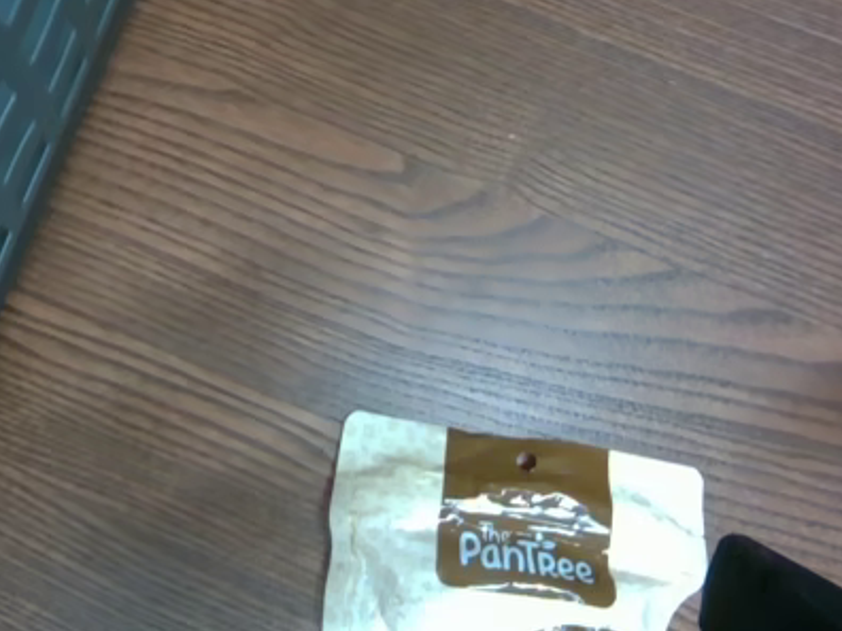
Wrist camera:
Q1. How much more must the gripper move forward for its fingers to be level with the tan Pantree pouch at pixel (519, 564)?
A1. 13.5 cm.

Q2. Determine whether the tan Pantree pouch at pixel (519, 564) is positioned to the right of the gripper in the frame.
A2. Yes.

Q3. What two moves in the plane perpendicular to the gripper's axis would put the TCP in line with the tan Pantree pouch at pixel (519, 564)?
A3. 7.8 cm right and 13.1 cm down.

